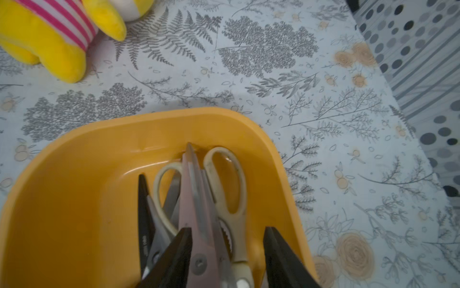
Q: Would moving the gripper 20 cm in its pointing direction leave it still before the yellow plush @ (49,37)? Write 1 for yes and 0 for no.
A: 0
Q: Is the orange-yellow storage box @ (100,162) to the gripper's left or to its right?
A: My answer: left.
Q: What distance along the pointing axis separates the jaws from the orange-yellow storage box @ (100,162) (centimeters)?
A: 4.1 cm from the fingertips.
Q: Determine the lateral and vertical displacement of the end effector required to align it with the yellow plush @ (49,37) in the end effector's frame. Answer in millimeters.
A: To center the yellow plush @ (49,37) on the tool axis, the gripper moves 159 mm to the left and 102 mm up.
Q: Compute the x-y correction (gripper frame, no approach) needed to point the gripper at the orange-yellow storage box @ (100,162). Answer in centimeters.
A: The sideways and vertical offset from the gripper's axis to the orange-yellow storage box @ (100,162) is 9.8 cm to the left and 2.1 cm up.
